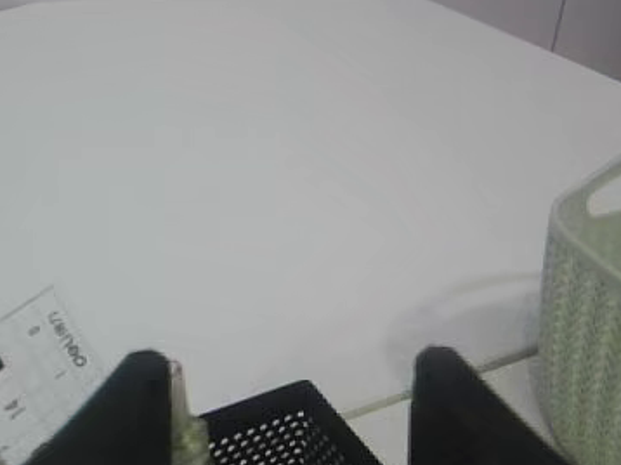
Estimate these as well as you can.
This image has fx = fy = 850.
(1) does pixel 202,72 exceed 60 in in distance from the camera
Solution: No.
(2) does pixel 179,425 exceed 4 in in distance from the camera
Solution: Yes.
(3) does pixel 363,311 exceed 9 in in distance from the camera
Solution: Yes.
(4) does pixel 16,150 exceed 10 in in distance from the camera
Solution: Yes.
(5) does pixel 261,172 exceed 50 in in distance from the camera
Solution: No.
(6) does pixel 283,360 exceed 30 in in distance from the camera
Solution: No.
